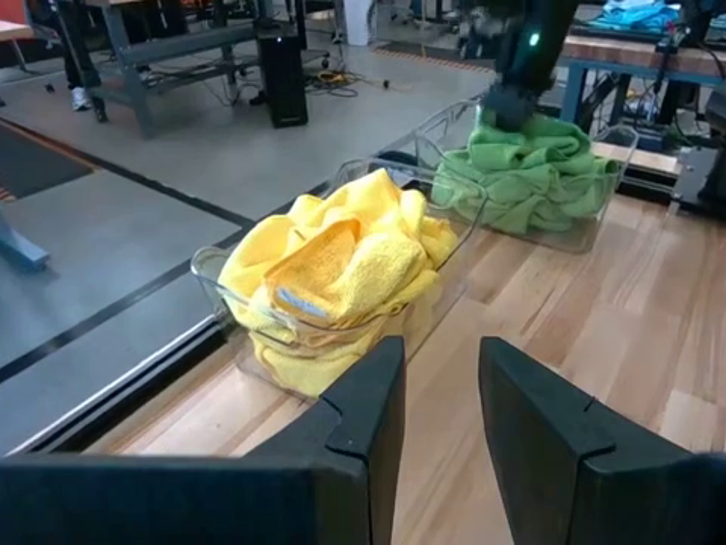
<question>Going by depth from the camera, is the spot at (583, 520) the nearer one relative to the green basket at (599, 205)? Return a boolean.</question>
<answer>True</answer>
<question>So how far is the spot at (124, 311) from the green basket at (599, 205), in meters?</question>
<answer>1.82 m</answer>
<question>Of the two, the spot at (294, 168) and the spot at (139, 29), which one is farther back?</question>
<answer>The spot at (139, 29)</answer>
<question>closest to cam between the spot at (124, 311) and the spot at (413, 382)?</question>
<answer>The spot at (413, 382)</answer>
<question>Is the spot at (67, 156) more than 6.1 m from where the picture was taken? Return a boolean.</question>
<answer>False</answer>
